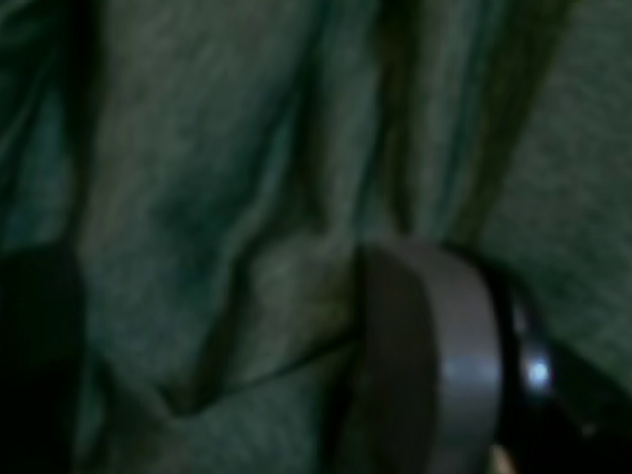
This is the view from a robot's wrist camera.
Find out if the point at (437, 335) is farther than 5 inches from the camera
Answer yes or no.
No.
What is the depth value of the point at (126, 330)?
Around 4 inches.
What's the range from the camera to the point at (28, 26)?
About 4 inches from the camera.
